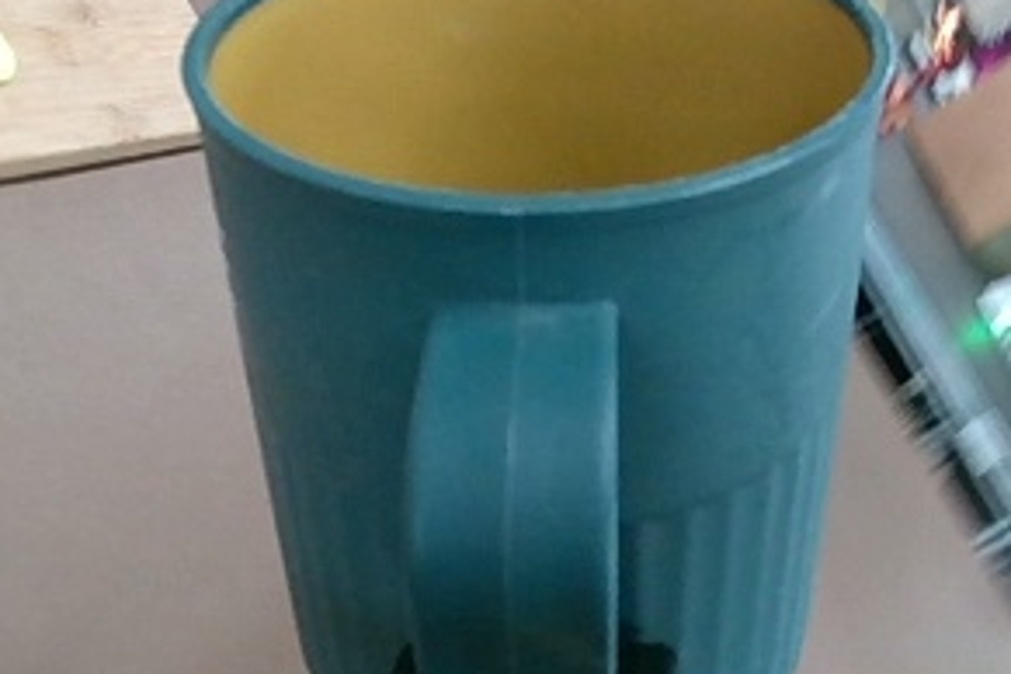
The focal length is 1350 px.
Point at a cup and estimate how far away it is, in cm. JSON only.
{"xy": [543, 165], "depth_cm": 19.1}
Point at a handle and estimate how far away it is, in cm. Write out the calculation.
Location: (512, 439)
Edge pixels: (411, 628), (613, 628)
Size in pixels = 613 − 411 = 202 px
True size ≈ 1.7 cm
Distance = focal length × true size ÷ size in pixels = 1350 × 1.7 ÷ 202 = 11.4 cm
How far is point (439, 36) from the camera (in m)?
0.180
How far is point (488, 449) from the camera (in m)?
0.112
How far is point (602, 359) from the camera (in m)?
0.117
